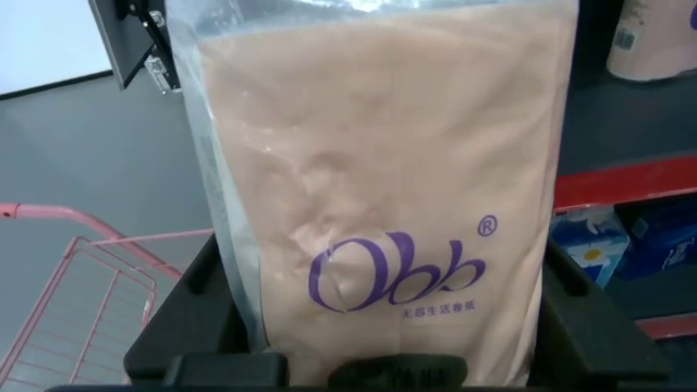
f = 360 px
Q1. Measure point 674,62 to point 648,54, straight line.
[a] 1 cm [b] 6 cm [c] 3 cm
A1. c

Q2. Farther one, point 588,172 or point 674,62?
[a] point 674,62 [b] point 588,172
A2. a

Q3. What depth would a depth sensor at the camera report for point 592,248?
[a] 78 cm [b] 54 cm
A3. b

